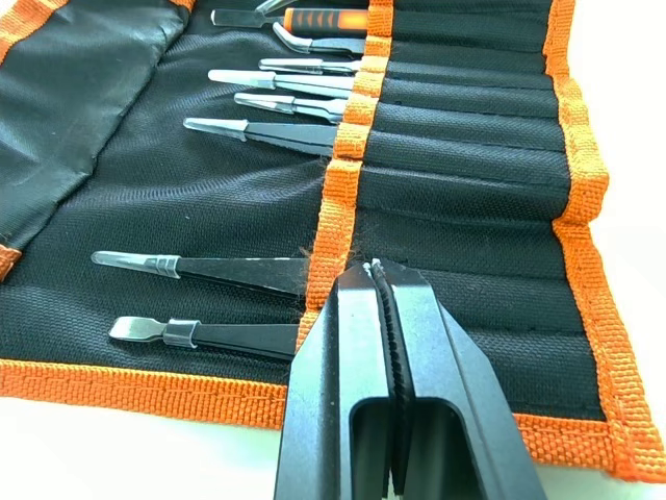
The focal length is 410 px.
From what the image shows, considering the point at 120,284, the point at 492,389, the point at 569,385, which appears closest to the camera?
the point at 492,389

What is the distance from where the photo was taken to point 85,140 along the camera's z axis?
0.445 feet

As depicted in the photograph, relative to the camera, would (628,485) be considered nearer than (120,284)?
Yes

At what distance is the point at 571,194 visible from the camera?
106mm

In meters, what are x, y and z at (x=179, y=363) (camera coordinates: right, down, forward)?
(-0.037, 0.027, 0.098)

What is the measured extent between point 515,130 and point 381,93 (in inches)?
1.70

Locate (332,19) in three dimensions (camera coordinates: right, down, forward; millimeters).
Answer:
(0, -89, 157)

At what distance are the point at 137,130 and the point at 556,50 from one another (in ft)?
0.48

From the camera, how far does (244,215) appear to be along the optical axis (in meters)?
0.11

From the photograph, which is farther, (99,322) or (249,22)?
(249,22)

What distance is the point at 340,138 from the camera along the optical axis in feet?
0.39

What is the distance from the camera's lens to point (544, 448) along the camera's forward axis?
0.08m

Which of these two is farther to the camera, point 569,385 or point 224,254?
point 224,254

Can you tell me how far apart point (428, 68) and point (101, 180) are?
114 mm

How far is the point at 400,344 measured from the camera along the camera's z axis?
67mm

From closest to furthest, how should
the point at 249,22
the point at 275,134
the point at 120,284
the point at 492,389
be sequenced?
the point at 492,389
the point at 120,284
the point at 275,134
the point at 249,22

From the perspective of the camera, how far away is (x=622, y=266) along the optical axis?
101 millimetres

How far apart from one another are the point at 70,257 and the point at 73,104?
0.213 ft

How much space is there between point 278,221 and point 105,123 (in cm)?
7.8

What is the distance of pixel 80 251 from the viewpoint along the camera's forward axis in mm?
113

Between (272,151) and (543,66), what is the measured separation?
3.90 inches

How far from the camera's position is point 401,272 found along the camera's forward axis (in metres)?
0.09

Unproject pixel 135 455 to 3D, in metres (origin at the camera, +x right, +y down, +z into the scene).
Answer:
(-0.044, 0.046, 0.090)
